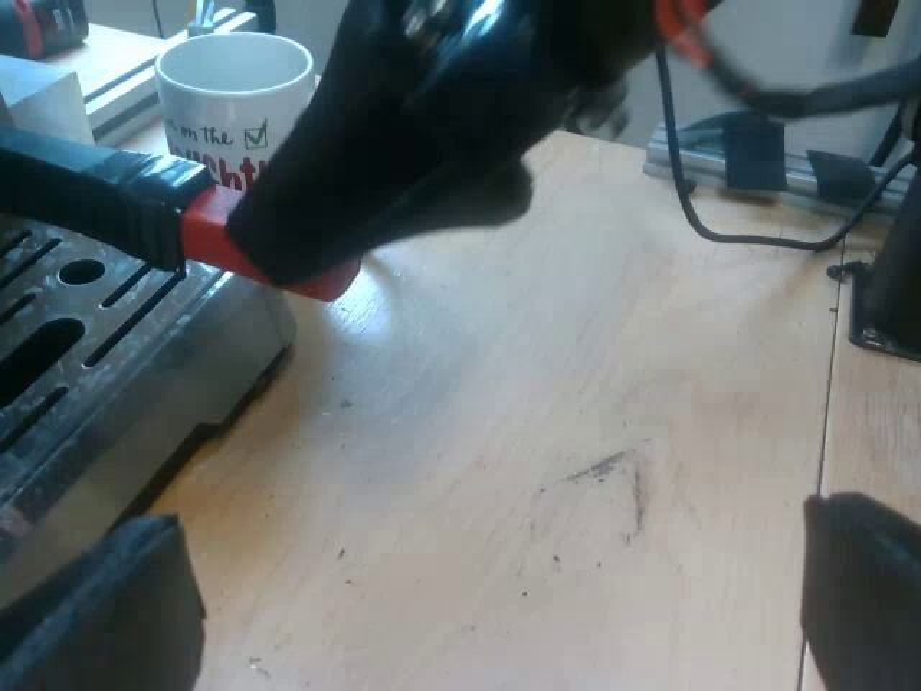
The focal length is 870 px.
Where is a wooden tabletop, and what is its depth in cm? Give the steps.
Pixel: (576, 403)
Edge pixels: (249, 412), (822, 412)
Span in the image = 822 - 249 = 573 px
True span ≈ 27.2 cm
Distance = focal length · true span / span in the image = 870 · 27.2 / 573 = 41.3 cm
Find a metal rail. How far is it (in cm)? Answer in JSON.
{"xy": [705, 161], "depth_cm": 58.0}
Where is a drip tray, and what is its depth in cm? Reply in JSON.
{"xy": [87, 346], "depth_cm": 34.5}
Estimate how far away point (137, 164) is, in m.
0.25
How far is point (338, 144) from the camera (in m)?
0.22
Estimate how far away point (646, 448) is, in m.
0.40
